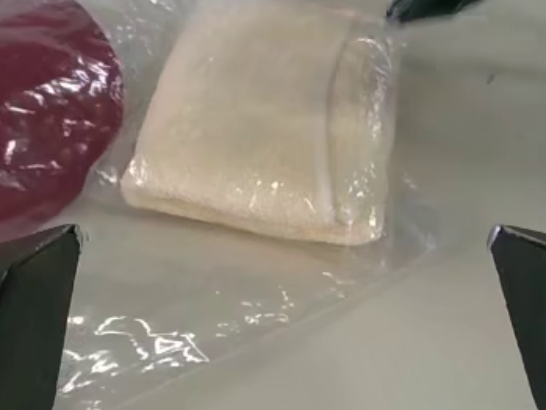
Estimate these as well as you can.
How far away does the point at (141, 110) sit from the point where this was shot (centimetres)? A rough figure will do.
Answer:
About 22 cm from the camera.
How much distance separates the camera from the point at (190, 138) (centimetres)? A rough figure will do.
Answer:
It's 21 cm away.
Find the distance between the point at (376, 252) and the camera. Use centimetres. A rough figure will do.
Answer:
Maybe 19 cm.
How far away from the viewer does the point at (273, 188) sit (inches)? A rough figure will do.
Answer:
Looks like 8 in.
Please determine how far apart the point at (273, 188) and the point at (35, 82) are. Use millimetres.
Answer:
Best guess: 82 mm.
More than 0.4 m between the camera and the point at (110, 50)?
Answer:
no
